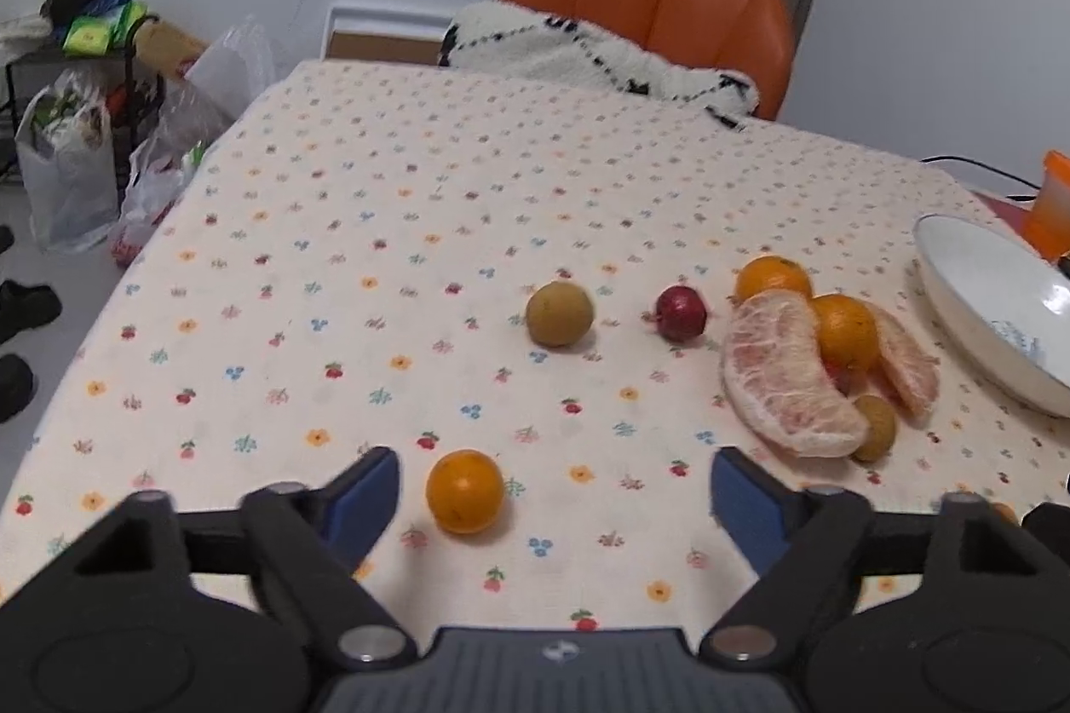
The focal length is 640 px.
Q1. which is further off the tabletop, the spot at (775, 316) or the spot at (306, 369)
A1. The spot at (775, 316)

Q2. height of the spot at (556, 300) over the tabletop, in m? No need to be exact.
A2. 0.02 metres

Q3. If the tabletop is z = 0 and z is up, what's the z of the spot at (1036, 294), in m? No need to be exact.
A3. 0.02 metres

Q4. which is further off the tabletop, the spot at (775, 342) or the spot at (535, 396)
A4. The spot at (775, 342)

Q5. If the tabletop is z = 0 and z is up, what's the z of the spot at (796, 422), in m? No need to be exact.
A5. 0.02 metres

